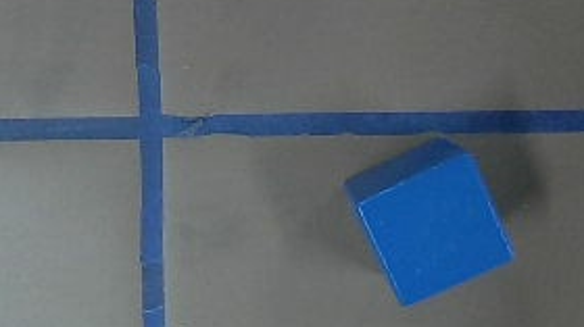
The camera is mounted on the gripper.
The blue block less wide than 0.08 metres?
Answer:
Yes
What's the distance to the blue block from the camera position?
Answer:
It's 0.385 metres away.
